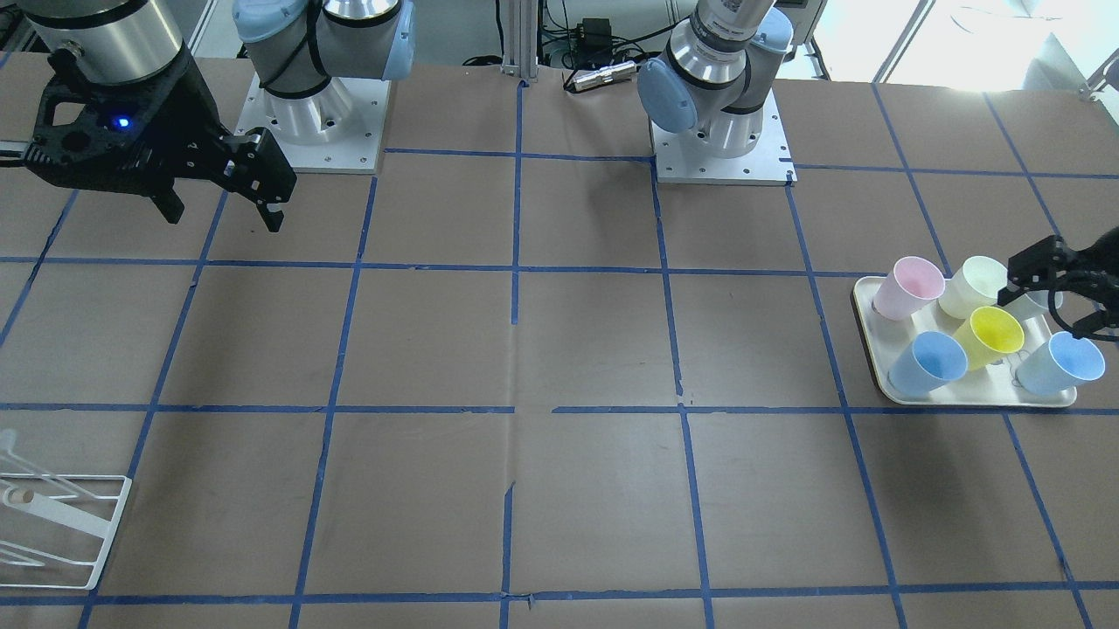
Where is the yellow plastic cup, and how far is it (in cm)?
(993, 334), 89.4 cm
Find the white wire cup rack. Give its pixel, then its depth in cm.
(23, 500), 59.9 cm
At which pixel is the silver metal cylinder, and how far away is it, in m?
(615, 72), 1.183 m
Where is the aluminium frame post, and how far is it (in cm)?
(520, 59), 116.0 cm
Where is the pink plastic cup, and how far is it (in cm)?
(914, 281), 93.7 cm
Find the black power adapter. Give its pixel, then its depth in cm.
(596, 30), 228.4 cm
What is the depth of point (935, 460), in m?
0.847
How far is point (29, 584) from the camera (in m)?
0.709
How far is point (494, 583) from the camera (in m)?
0.741
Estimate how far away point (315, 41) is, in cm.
90.8
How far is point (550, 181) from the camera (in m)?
1.068
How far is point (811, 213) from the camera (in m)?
1.051
